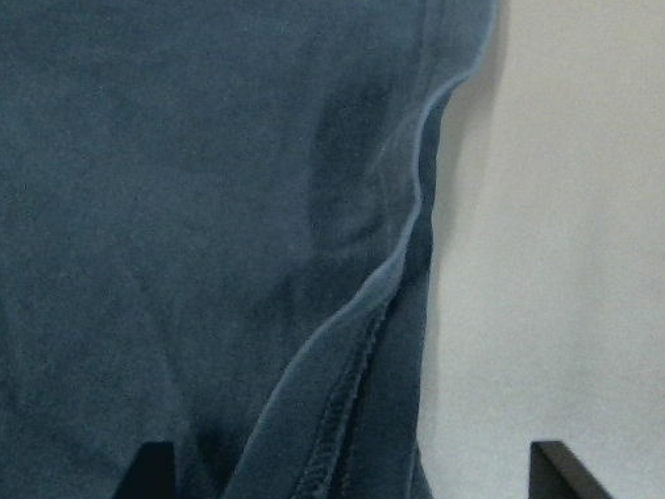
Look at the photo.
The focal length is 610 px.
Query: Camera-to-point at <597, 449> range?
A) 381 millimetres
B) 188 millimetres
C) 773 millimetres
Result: B
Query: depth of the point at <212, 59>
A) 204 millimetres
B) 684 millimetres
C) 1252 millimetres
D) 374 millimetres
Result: A
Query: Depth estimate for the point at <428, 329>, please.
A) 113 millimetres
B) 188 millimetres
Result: B
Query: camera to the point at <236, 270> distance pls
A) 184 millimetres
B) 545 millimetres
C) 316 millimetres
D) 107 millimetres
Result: A
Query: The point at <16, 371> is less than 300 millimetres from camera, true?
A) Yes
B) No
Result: A
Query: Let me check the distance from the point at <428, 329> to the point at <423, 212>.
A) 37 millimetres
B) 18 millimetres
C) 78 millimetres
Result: A
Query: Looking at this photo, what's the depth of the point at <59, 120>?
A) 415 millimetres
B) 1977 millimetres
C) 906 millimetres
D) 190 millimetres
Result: D
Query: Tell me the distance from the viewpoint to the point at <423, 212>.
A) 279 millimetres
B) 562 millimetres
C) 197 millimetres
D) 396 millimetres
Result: C
